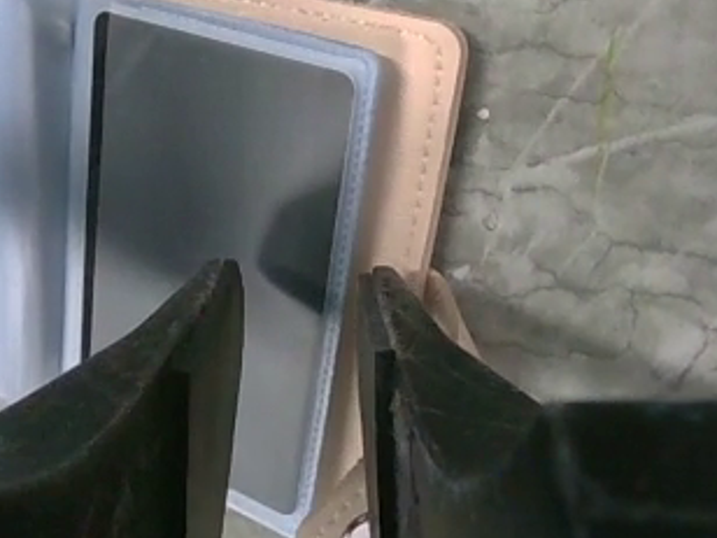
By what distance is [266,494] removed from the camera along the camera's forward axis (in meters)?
0.179

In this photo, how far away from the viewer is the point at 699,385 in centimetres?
15.1

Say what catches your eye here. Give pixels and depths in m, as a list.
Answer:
- dark card (215, 180): 0.160 m

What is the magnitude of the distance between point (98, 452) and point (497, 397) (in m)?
0.038

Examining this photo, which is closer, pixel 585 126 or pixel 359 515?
pixel 585 126

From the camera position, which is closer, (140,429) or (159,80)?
(140,429)

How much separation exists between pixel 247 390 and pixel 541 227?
0.204ft

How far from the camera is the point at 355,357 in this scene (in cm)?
16.6

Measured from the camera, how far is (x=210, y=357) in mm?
121

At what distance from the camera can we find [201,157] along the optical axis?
160mm

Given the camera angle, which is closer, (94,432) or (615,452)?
(615,452)

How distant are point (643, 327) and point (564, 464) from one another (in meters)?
0.118

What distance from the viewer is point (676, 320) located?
14.8 cm

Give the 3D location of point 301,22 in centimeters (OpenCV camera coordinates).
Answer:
(-0.9, -4.1, 14.8)

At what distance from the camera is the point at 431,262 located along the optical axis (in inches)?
6.32

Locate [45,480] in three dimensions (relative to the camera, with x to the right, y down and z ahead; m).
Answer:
(-0.021, 0.014, 0.061)

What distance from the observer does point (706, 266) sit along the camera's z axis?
0.470 ft

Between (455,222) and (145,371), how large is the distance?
7.3 cm
